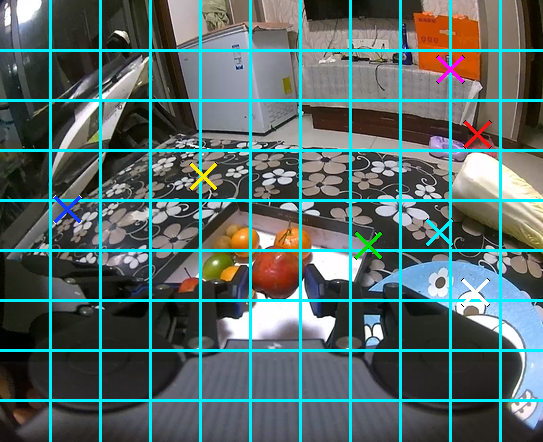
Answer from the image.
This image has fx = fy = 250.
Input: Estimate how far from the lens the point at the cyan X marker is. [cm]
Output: 26.8 centimeters.
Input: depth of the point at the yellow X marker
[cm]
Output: 47.5 centimeters.
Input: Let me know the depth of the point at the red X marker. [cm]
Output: 139.3 centimeters.
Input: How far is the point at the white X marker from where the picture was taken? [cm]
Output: 17.2 centimeters.
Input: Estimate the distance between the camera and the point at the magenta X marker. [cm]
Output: 106.5 centimeters.
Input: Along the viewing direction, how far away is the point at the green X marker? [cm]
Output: 21.5 centimeters.
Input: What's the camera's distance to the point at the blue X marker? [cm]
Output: 79.3 centimeters.
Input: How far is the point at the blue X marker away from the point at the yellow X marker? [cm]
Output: 81.1 centimeters.
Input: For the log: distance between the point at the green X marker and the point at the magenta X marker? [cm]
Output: 155.2 centimeters.
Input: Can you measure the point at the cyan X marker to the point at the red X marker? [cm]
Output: 184.0 centimeters.
